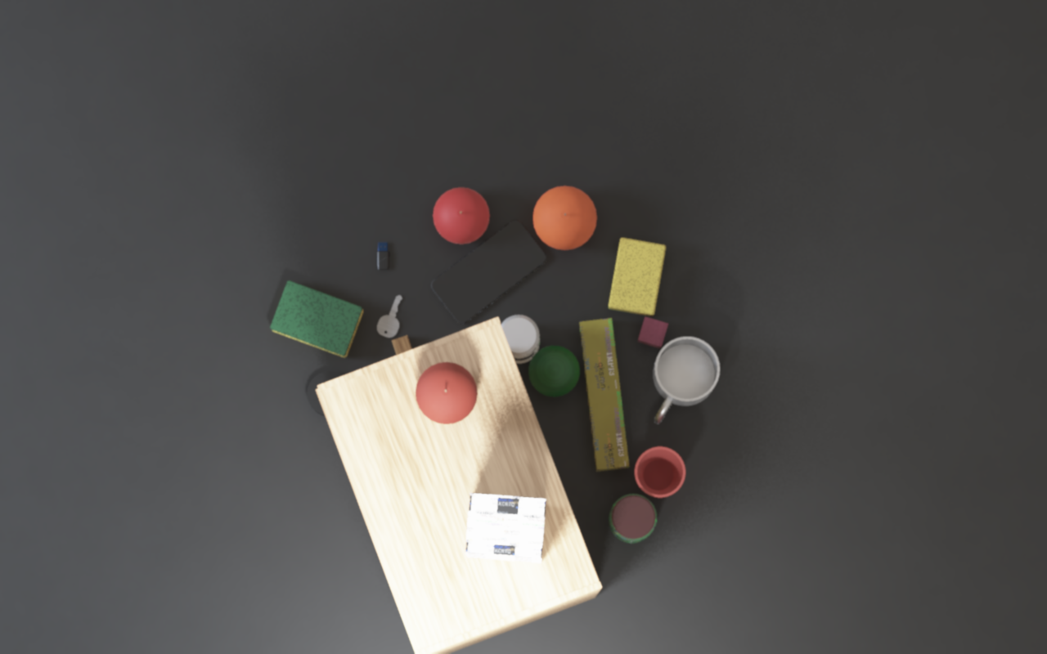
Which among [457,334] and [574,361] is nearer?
[457,334]

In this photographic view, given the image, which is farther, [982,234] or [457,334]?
[982,234]

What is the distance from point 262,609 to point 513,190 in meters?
0.639

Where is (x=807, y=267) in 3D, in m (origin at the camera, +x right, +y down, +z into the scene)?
(0.373, -0.078, 5.743)

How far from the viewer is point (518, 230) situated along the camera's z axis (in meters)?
5.740

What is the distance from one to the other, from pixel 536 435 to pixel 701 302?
2.179 feet

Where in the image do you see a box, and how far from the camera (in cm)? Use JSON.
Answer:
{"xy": [604, 395], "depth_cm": 569.2}

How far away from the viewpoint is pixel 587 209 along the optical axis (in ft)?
18.649

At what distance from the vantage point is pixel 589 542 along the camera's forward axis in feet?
18.748

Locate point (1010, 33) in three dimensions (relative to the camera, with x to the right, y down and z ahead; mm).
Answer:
(642, -386, 5768)

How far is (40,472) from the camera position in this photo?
572.4 centimetres

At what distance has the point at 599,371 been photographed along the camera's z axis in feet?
18.684

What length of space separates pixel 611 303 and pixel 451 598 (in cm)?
71.2

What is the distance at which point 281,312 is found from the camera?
570.3 cm

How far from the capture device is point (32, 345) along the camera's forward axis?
225.89 inches

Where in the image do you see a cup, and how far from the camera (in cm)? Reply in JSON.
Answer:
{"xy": [659, 472], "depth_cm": 571.8}

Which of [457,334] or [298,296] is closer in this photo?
[457,334]

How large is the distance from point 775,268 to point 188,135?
0.790 metres

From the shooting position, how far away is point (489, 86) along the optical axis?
5.764 m
